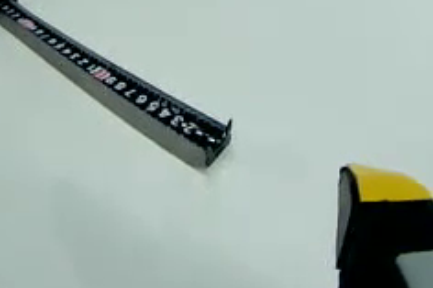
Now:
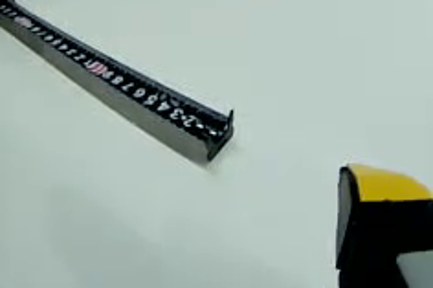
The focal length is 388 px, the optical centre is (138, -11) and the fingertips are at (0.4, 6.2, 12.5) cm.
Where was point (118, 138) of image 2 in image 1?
[119, 142]
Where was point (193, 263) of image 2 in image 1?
[194, 264]
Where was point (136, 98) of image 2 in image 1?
[138, 104]
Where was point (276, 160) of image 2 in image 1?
[272, 168]
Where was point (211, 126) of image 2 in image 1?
[210, 134]
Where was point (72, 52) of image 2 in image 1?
[75, 56]
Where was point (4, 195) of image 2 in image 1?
[9, 191]
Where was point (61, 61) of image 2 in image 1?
[64, 64]
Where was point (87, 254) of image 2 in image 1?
[91, 251]
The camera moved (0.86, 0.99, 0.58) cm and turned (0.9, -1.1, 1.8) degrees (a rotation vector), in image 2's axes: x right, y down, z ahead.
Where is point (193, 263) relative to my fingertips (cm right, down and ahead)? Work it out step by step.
In image 1: (194, 264)
Lens distortion: too large to triangulate
Estimated depth ~ 15.5 cm
Right of the camera ~ 2.7 cm
Down from the camera ~ 13.5 cm
From the fingertips = (right, down, depth) - fingertips = (2.7, 13.5, 15.5) - (0.4, 6.2, 12.5) = (2.3, 7.3, 3.0) cm
If I closed now, would that point be between the fingertips? no
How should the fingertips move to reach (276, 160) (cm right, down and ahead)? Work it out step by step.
In image 1: (272, 168)
Lens distortion: too large to triangulate
Estimated depth ~ 19.3 cm
Right of the camera ~ 7.7 cm
Down from the camera ~ 9.6 cm
From the fingertips = (right, down, depth) - fingertips = (7.7, 9.6, 19.3) - (0.4, 6.2, 12.5) = (7.3, 3.4, 6.8) cm
If I closed now, would that point be between the fingertips? no
